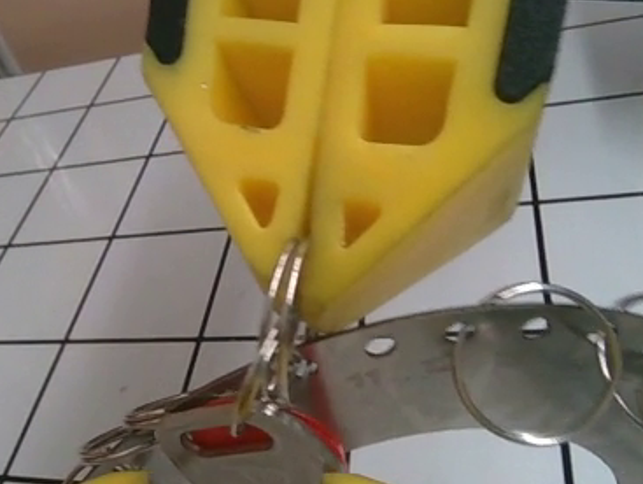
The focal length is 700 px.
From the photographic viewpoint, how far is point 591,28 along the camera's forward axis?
56.8 centimetres

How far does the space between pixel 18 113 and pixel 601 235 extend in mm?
579

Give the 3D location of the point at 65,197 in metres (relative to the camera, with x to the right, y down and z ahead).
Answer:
(-0.220, -0.039, 0.574)

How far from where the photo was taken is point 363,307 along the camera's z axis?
9.8cm

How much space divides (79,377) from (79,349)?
2.4cm

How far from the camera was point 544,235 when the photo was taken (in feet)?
1.400

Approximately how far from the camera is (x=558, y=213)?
0.437 m

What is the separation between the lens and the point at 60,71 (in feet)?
2.488

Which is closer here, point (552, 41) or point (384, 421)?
point (552, 41)

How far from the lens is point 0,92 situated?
0.761 meters

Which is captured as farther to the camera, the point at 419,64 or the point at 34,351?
the point at 34,351

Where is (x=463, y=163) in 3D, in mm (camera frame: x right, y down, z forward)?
(16, -9, 83)

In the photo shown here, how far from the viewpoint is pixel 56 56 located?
84.8cm

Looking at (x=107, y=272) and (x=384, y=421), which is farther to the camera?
(x=107, y=272)

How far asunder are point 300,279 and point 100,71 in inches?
28.04

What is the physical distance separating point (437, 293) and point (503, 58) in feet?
1.103

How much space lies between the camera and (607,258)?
40.5 centimetres

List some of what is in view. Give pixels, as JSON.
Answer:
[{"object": "key", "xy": [254, 469]}, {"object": "keyring", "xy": [508, 398]}]
